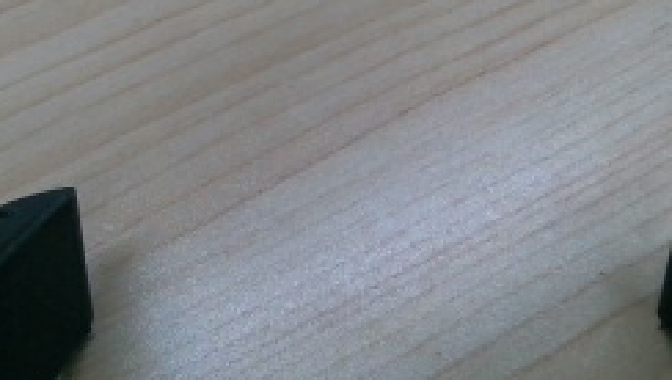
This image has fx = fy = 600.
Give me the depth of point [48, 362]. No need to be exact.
about 0.08 m
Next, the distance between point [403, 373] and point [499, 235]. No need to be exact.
about 0.04 m
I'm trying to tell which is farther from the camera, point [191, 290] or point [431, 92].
point [431, 92]
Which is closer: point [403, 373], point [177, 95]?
point [403, 373]
